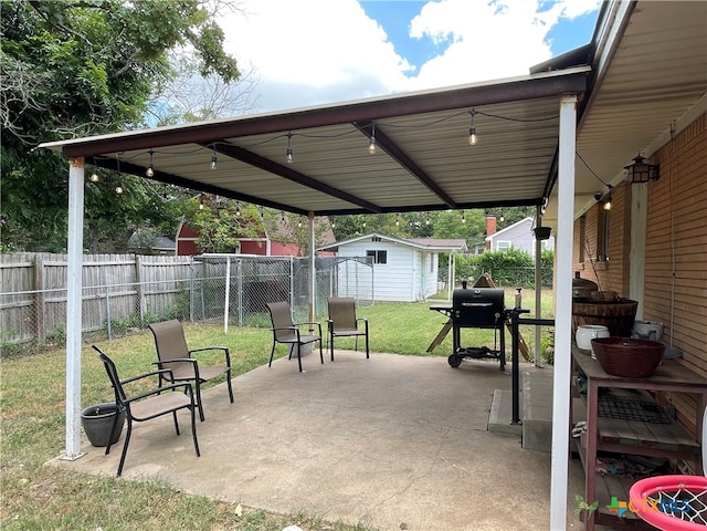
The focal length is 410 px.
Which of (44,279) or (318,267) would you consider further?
(318,267)

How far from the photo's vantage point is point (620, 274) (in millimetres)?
4629

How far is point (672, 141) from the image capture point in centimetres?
302

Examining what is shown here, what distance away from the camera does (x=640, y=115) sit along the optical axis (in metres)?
2.81

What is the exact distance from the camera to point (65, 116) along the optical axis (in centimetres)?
623

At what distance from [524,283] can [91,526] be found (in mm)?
19649

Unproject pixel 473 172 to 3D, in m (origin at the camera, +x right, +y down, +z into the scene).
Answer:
(1.35, -1.05, 4.60)

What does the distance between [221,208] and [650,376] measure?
12891mm

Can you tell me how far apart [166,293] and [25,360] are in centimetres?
343

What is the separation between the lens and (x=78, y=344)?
3238mm

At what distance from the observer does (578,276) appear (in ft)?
24.5

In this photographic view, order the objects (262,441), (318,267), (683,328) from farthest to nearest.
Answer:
1. (318,267)
2. (262,441)
3. (683,328)

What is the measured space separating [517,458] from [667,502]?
157 centimetres

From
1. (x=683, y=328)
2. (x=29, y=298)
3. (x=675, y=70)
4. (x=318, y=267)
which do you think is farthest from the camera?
(x=318, y=267)

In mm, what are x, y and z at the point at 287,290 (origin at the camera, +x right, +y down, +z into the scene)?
(-1707, 646, 10633)

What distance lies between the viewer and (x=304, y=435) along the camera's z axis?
3555mm

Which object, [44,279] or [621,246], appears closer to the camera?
[621,246]

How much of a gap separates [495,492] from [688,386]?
4.20 ft

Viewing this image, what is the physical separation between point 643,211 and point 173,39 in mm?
6870

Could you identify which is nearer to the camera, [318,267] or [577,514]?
[577,514]

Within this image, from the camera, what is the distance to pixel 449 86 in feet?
7.64

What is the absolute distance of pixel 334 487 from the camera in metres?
2.73

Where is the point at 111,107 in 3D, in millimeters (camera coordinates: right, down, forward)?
(-3813, -2476, 6438)
